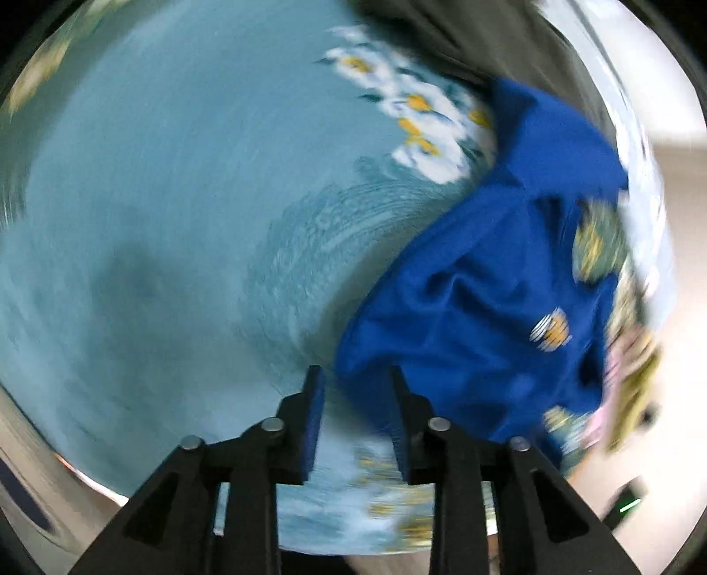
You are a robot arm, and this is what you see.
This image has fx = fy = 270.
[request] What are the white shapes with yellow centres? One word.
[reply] Flowers
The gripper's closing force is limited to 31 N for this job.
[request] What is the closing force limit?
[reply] 31 N
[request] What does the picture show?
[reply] A black two-fingered gripper is positioned over a bed-like surface with clothes lying on it.
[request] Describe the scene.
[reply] A bright blue garment with a small round emblem lies on a teal-blue surface covered in floral fabric. Other clothes in dark grey, pale blue, pink and yellow-green tones are around it. Two black gripper fingers reach in from the bottom.
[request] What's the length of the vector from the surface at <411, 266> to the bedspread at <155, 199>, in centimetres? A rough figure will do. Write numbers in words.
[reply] Eighteen centimetres.
